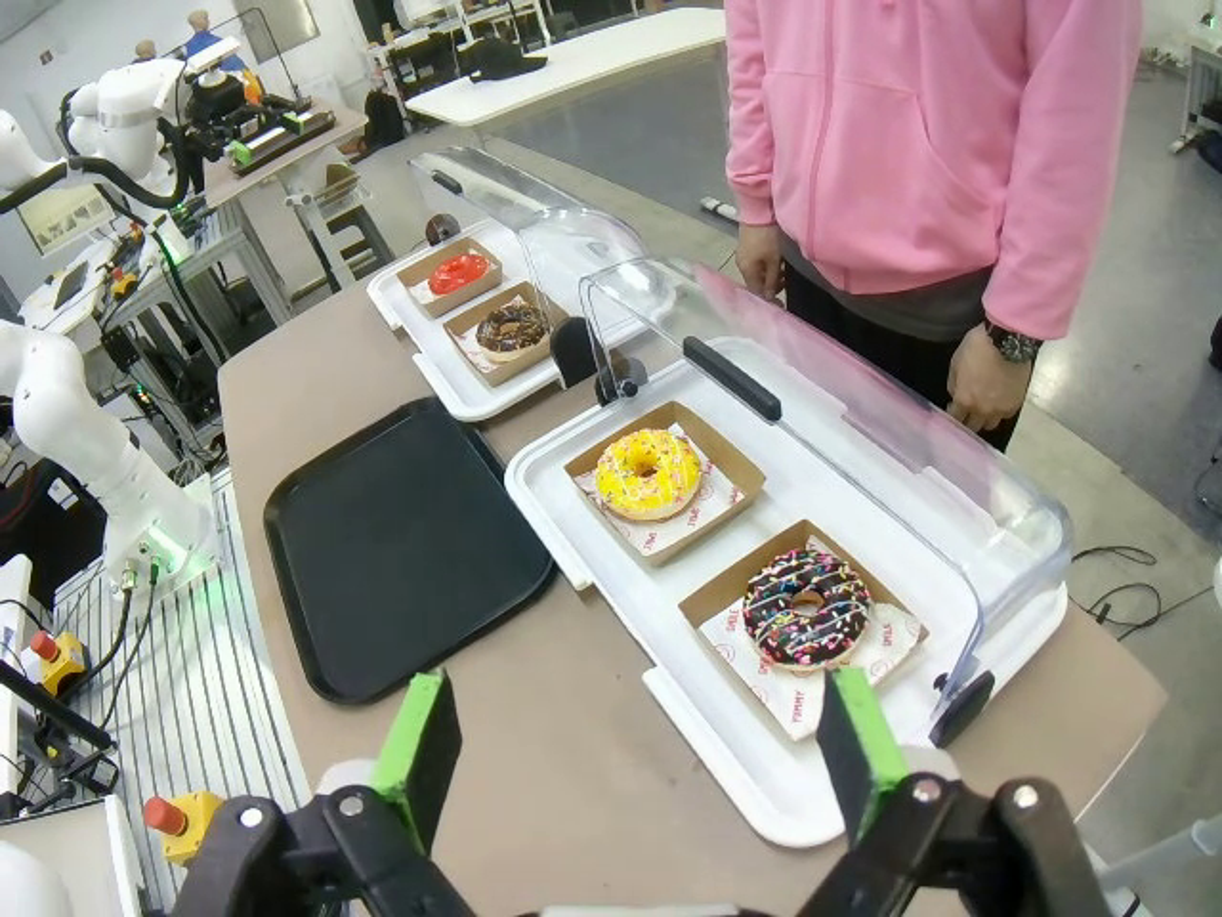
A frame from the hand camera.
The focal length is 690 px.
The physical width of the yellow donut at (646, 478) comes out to 3.6 in.
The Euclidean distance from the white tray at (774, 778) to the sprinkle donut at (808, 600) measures 5.1 in.
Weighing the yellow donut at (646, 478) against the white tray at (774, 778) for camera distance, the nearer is the white tray.
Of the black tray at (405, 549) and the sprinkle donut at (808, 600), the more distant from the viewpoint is the black tray.
